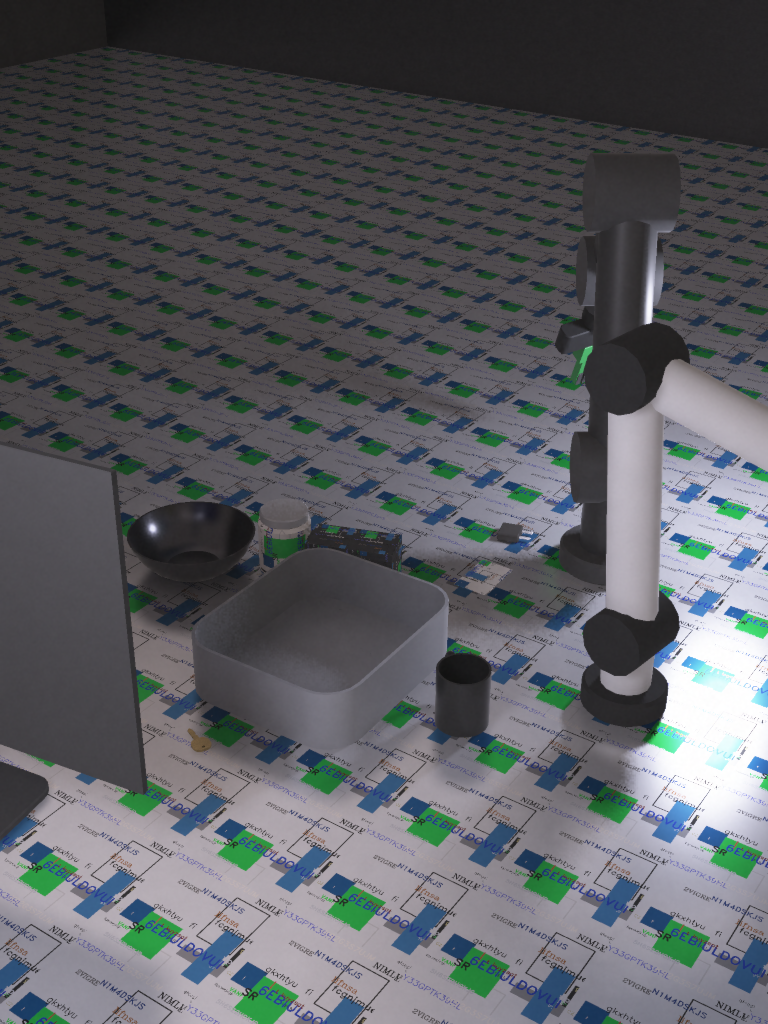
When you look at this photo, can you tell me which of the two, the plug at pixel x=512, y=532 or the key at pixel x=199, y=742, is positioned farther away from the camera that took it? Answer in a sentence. Between the plug at pixel x=512, y=532 and the key at pixel x=199, y=742, the more distant from the lens is the plug.
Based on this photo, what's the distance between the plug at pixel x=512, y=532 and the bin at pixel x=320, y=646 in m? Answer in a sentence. The plug at pixel x=512, y=532 and the bin at pixel x=320, y=646 are 0.42 m apart.
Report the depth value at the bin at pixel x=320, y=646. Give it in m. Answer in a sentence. From where the picture was taken, the bin at pixel x=320, y=646 is about 1.86 m away.
